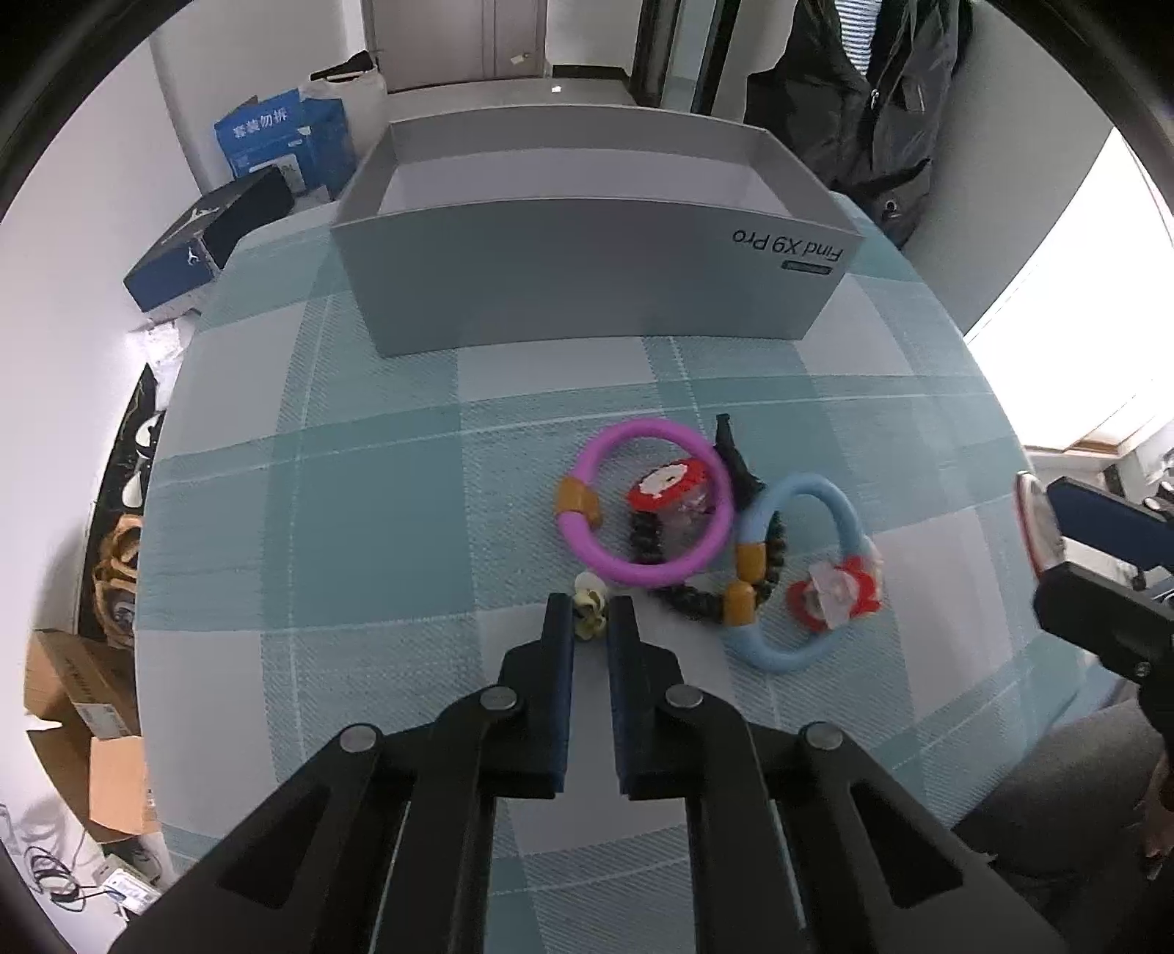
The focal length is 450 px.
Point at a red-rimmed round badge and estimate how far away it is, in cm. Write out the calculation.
Position in the image: (666, 485)
Endpoints: (628, 504), (704, 466)
Size in the image = √((704 − 628)² + (504 − 466)²) = 85 px
Real size ≈ 2.4 cm
Depth = focal length × real size / size in the image = 450 × 2.4 / 85 = 12.7 cm
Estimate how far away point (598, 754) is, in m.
0.112
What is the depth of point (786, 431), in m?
0.158
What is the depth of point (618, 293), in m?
0.146
